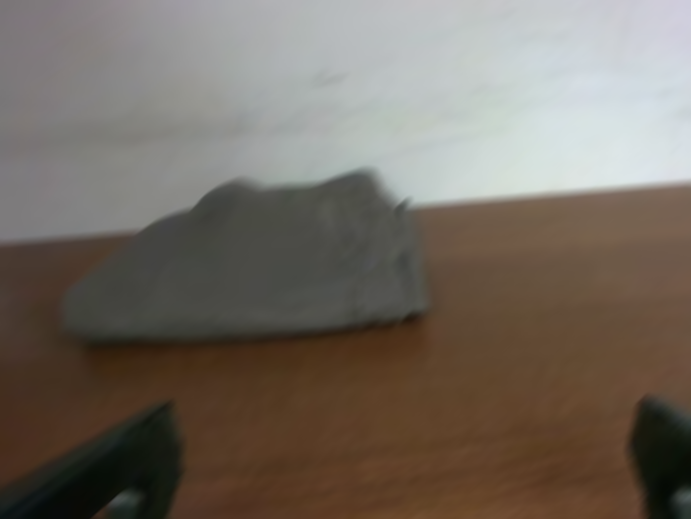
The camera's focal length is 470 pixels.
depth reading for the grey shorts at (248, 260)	46 centimeters
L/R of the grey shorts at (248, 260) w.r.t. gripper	left
